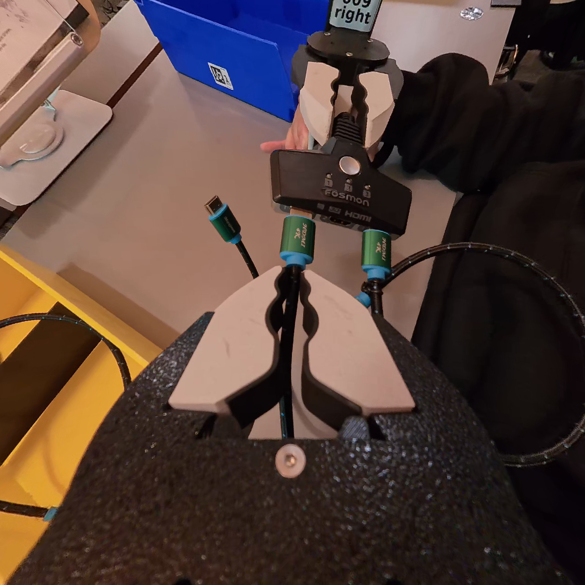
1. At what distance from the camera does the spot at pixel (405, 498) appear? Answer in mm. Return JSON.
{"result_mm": 44}
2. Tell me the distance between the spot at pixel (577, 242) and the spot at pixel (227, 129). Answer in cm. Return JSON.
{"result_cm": 45.2}
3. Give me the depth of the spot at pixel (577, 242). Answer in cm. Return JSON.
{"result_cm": 21.6}
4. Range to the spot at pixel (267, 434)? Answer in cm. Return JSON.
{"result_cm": 25.2}
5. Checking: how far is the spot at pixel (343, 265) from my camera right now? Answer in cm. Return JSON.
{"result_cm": 30.2}
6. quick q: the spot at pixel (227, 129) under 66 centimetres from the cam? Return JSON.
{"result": true}
